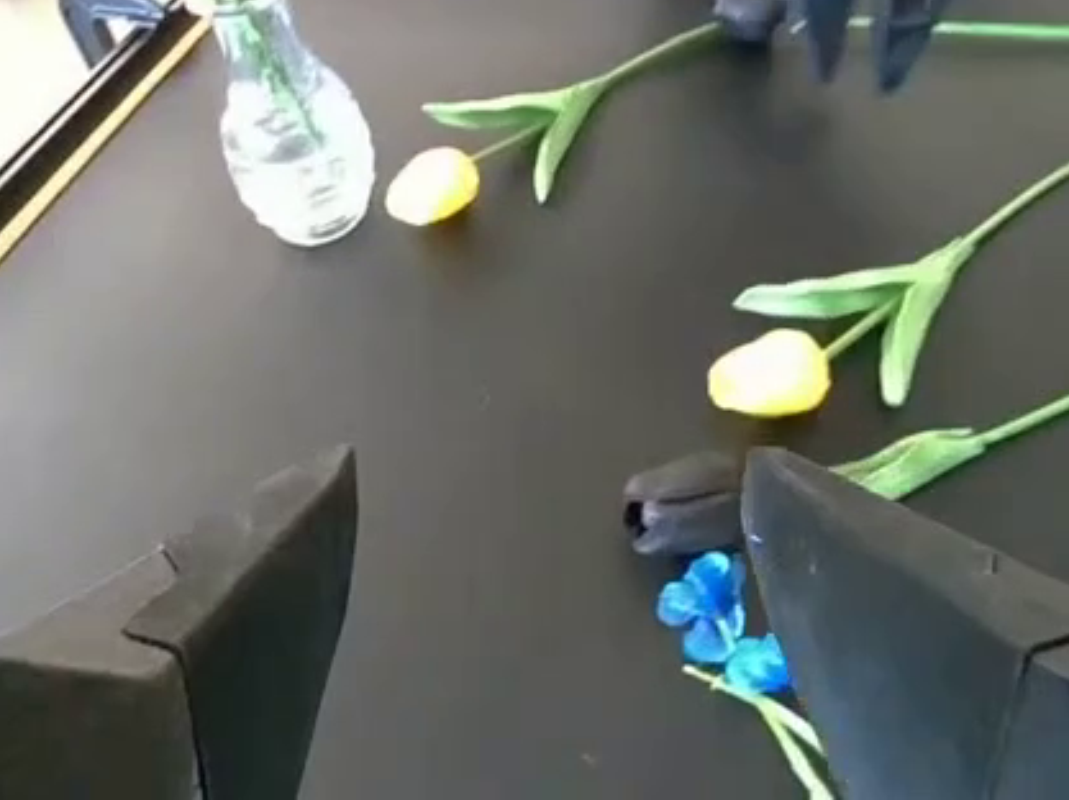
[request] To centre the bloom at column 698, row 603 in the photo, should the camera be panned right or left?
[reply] right
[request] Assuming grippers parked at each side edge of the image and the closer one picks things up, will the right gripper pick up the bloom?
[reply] yes
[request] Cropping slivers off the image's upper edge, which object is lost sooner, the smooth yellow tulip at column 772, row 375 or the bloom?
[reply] the smooth yellow tulip
